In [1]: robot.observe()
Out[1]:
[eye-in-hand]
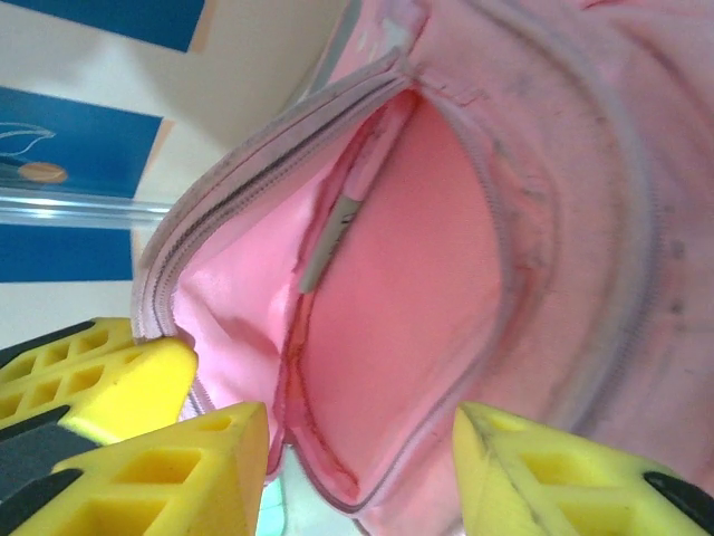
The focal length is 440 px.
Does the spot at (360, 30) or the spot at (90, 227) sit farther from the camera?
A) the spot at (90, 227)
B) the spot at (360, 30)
A) the spot at (90, 227)
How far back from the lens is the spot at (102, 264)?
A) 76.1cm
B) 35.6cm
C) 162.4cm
A) 76.1cm
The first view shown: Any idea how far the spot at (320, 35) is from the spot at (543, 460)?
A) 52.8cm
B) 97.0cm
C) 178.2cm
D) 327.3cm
A) 52.8cm
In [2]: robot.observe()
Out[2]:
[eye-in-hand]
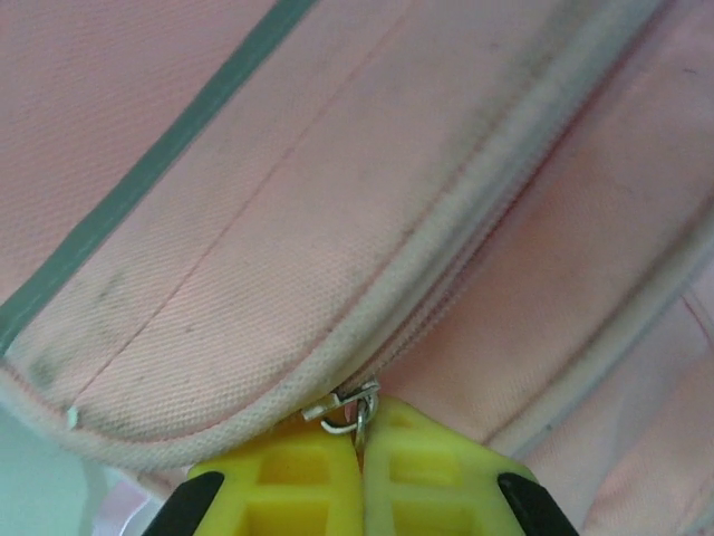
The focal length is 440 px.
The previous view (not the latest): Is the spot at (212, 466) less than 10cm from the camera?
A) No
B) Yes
B) Yes
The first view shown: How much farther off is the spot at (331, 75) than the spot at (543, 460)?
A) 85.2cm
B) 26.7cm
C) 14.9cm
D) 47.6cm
B) 26.7cm
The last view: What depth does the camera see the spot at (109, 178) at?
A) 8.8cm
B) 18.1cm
A) 8.8cm
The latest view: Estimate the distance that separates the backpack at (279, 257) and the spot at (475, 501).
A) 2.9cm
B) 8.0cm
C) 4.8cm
C) 4.8cm
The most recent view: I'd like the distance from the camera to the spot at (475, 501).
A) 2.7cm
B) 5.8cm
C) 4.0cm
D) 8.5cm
B) 5.8cm
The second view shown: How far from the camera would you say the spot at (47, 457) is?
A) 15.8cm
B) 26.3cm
B) 26.3cm
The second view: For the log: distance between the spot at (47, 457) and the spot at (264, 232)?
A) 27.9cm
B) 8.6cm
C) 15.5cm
A) 27.9cm
